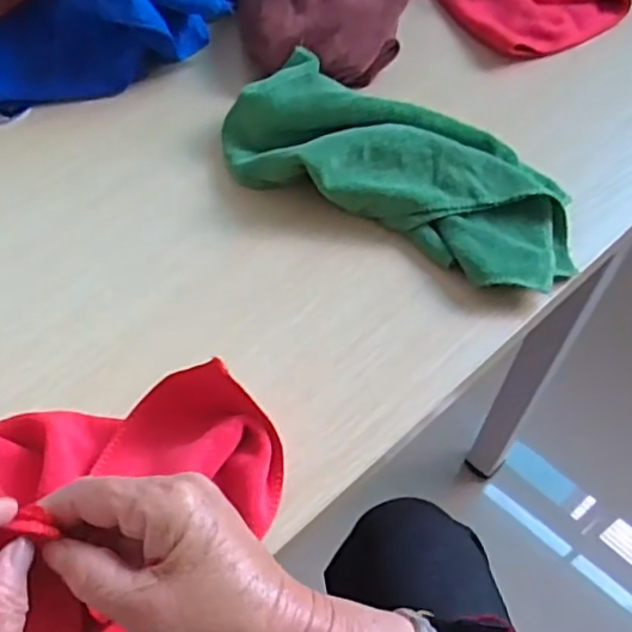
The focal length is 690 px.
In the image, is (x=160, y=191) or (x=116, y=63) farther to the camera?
(x=116, y=63)

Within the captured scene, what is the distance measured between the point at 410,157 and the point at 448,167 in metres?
0.031

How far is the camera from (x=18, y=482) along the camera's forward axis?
387mm

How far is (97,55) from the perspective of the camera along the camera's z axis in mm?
697

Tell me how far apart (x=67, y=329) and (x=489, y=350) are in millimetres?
308

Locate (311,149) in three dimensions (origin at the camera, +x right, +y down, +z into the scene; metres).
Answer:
(-0.006, -0.124, 0.552)

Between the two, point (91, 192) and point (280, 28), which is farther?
point (280, 28)

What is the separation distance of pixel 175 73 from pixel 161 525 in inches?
21.97

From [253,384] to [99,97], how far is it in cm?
37.3

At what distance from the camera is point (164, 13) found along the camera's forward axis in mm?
678

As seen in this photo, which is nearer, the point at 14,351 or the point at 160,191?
the point at 14,351

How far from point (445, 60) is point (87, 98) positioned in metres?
0.351

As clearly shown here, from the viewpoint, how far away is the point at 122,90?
69.1 centimetres

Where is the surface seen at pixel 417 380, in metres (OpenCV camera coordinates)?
(0.069, 0.046, 0.483)

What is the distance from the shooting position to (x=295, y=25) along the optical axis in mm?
688

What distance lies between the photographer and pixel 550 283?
523 millimetres

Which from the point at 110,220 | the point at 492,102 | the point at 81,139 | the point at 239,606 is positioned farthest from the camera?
the point at 492,102

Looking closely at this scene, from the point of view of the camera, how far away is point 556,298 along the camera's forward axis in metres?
0.531

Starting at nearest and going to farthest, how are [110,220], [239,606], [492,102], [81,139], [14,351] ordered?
[239,606] → [14,351] → [110,220] → [81,139] → [492,102]

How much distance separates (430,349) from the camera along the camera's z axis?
0.500 m

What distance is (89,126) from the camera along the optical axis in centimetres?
65.7

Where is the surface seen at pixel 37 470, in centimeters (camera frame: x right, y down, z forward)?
(-17.1, 9.4, 39.8)

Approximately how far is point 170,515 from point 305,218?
36.4cm
